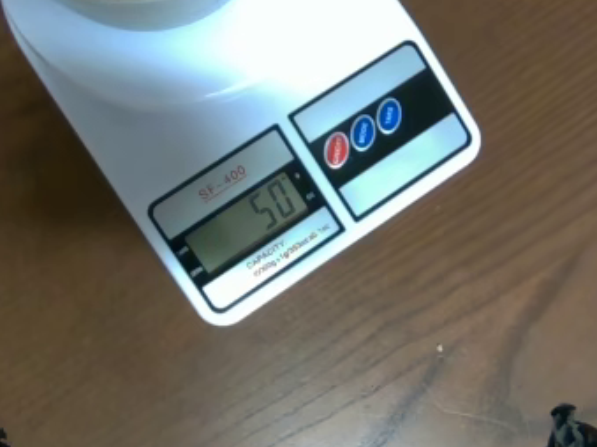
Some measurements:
the display - width: 2 centimetres
est. length of the display: 5 centimetres
line length the scale at x=272, y=122 to the blue MODE button at x=390, y=113: 5 centimetres
